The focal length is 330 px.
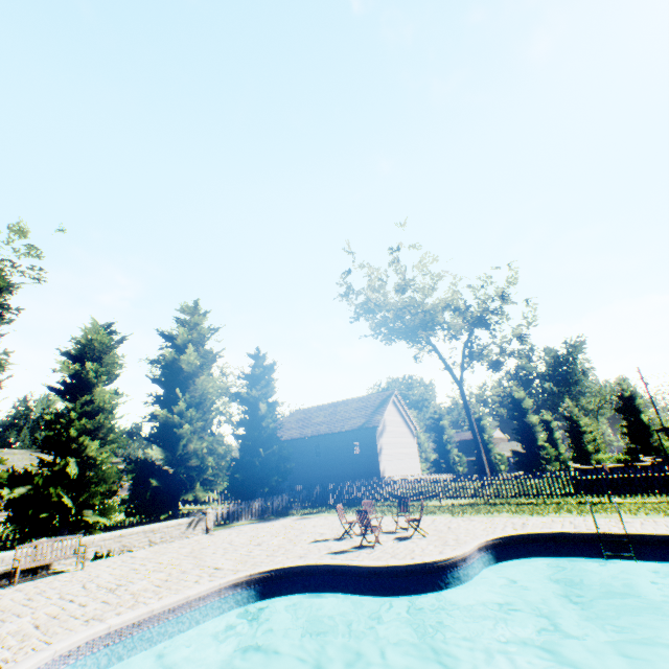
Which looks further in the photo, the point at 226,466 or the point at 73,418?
the point at 226,466

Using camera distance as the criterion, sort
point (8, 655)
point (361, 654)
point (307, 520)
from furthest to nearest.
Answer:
point (307, 520)
point (361, 654)
point (8, 655)

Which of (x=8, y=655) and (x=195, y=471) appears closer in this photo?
(x=8, y=655)

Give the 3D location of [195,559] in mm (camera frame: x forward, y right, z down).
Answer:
(11188, -4632, 7534)

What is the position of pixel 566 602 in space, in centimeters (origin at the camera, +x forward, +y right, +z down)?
(998, 691, 800)

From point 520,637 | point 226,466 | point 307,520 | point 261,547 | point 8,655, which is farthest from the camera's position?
point 226,466

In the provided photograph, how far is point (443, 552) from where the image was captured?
9.46m

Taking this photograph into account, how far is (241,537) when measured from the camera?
563 inches

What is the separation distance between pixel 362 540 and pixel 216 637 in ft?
15.8

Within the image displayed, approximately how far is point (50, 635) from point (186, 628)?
2578 mm

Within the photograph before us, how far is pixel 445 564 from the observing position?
886 cm

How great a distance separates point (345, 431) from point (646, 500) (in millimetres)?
24508

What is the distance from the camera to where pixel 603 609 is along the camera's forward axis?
957cm

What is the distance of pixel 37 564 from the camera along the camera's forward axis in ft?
34.1

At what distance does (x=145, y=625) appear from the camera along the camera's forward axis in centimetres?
700

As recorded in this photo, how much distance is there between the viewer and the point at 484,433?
4569 cm

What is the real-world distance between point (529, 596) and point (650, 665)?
272cm

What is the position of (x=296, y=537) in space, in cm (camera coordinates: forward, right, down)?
(1328, -151, 807)

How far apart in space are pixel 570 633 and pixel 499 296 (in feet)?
92.3

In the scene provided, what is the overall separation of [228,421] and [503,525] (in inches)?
1507

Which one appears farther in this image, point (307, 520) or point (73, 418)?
point (307, 520)

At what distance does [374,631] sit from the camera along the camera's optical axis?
8352mm

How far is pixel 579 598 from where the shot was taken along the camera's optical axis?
32.5 ft
